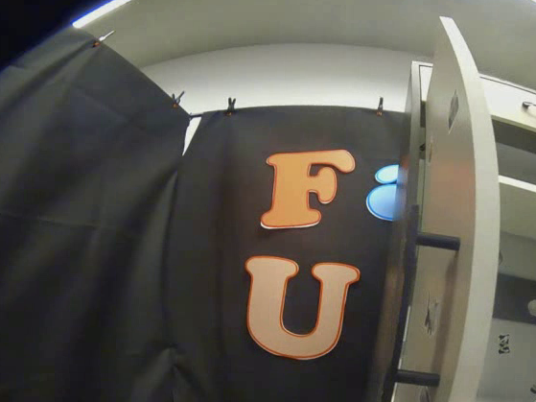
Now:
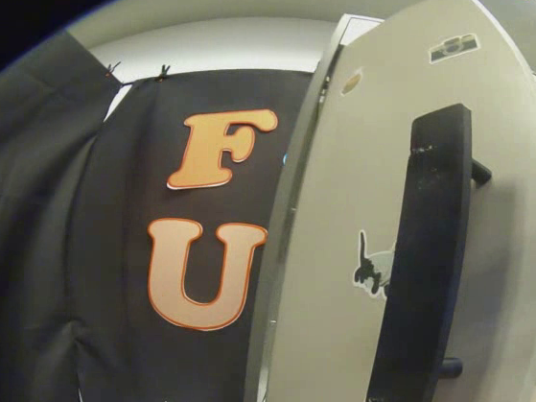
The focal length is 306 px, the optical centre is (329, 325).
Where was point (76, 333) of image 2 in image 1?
[173, 359]
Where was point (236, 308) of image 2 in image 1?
[332, 339]
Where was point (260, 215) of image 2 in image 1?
[351, 255]
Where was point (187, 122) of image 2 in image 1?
[269, 161]
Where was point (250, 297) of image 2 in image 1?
[345, 330]
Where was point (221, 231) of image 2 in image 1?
[317, 270]
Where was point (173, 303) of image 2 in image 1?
[271, 334]
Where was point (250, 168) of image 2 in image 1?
[337, 209]
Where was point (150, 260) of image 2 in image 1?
[248, 295]
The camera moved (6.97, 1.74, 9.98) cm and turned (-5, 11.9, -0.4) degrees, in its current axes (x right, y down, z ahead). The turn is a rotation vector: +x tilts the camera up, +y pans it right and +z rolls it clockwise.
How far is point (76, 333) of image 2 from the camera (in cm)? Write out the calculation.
Same point in image 1: (173, 359)
Lens distortion: too large to triangulate
Depth by eye ≈ 68.5 cm
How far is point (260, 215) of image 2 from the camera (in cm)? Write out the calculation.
Same point in image 1: (351, 255)
Lens distortion: too large to triangulate
Depth by eye ≈ 77.7 cm
